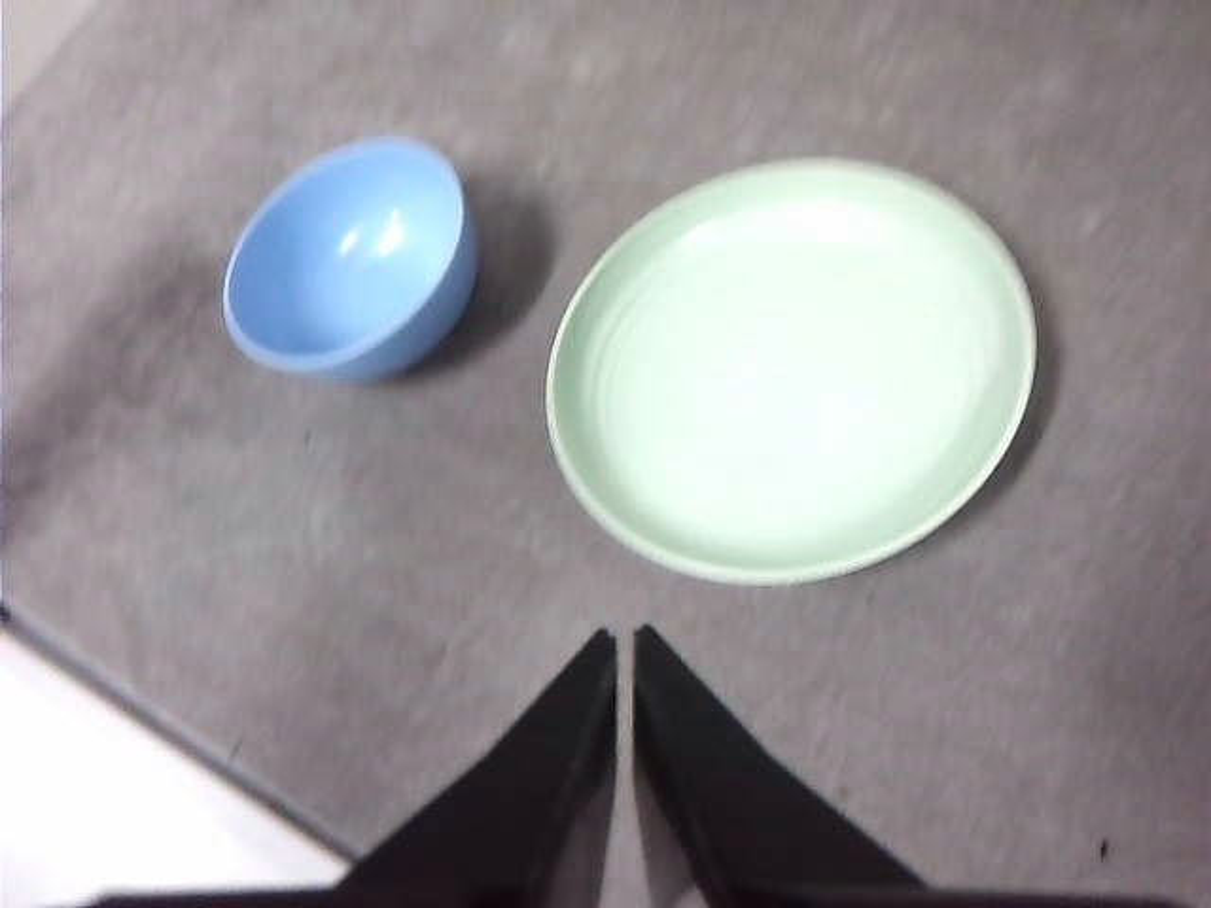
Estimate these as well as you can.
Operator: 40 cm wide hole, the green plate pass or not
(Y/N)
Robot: Y
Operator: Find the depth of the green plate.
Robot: 37.6 cm
